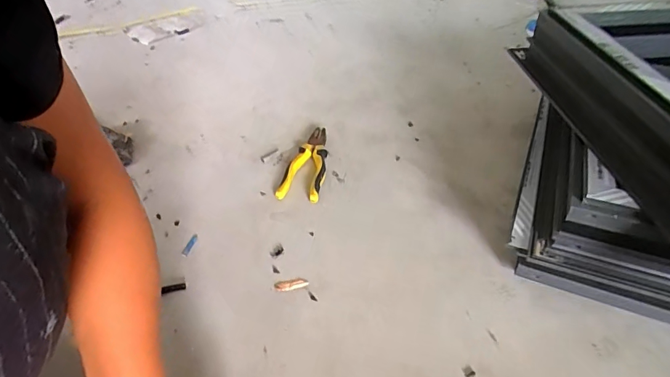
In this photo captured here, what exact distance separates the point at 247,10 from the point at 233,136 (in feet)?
2.005

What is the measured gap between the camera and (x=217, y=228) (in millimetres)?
651

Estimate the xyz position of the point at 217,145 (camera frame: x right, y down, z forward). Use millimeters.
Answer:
(-224, -81, 815)

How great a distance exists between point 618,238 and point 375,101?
0.637m

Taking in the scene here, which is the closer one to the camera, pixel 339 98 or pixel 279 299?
pixel 279 299

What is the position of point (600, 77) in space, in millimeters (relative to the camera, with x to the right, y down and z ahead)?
(317, -132, 512)

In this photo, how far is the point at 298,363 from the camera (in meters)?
0.487

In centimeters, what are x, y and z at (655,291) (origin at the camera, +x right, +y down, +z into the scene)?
(34.6, 11.1, 46.3)

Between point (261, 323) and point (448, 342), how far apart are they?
0.223 metres

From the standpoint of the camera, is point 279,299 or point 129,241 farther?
point 279,299

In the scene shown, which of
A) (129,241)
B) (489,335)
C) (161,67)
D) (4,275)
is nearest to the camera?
(4,275)

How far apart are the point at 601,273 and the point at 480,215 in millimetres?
201

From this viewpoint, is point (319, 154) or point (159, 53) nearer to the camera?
point (319, 154)

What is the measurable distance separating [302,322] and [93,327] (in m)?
0.265

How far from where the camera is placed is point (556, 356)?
18.95 inches

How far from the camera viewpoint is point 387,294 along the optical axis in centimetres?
54.1

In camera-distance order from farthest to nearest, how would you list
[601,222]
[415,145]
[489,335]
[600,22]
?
1. [415,145]
2. [600,22]
3. [489,335]
4. [601,222]

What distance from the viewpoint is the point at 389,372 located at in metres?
0.472

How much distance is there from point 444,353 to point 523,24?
94.5 cm

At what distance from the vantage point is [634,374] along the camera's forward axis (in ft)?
1.518

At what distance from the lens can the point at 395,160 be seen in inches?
29.98

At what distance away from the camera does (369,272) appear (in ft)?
1.879

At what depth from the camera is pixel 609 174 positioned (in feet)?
1.539
